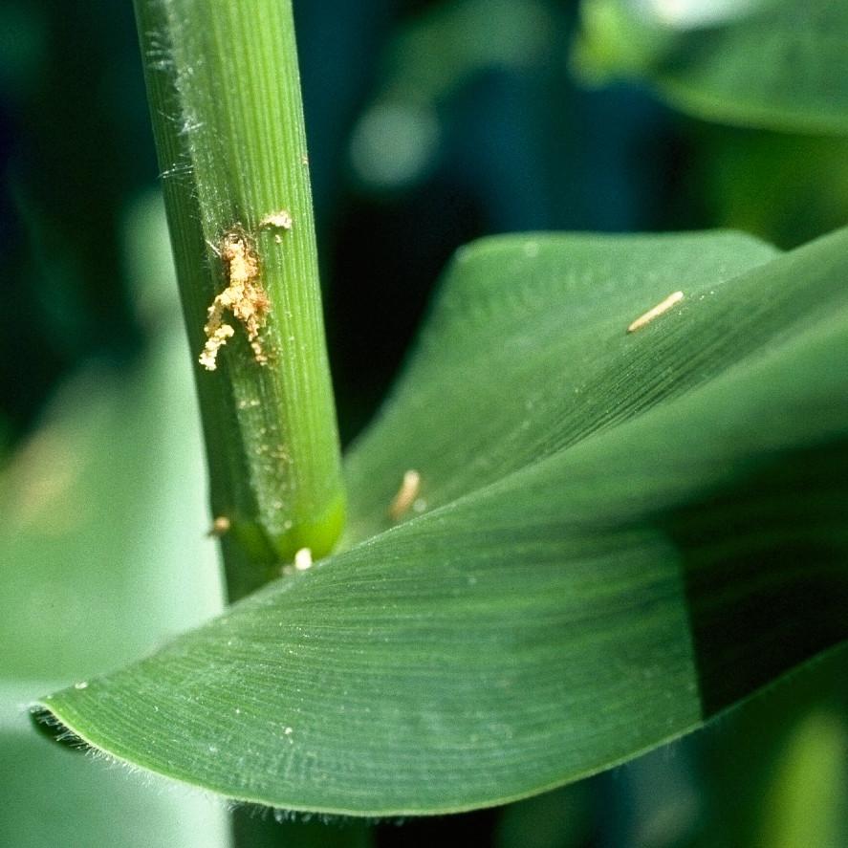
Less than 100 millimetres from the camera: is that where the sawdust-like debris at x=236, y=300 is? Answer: no
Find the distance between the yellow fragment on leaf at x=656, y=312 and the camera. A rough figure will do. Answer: 246 millimetres
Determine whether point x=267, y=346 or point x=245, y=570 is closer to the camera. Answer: point x=267, y=346
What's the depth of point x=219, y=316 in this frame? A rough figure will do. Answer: 227 millimetres
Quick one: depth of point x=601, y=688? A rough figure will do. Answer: 202 millimetres
